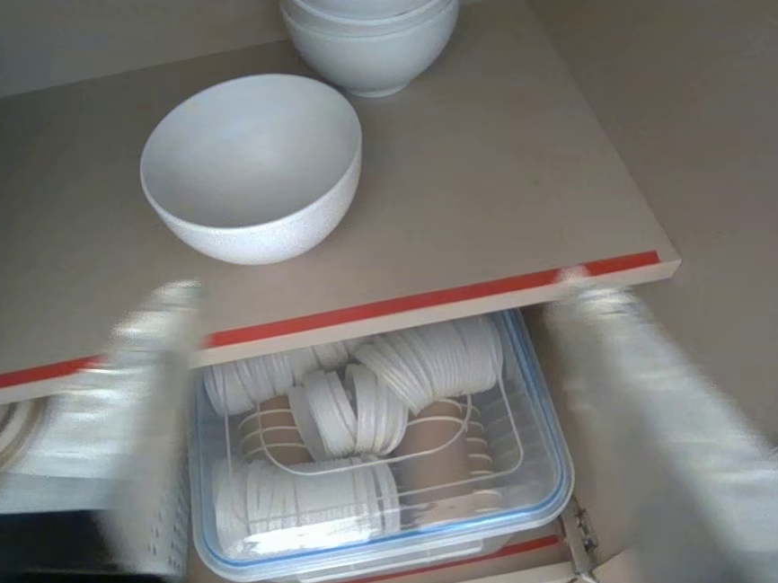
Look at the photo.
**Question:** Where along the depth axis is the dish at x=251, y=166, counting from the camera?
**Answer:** Close to 34.5 cm.

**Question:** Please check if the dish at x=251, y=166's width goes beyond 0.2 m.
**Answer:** nope

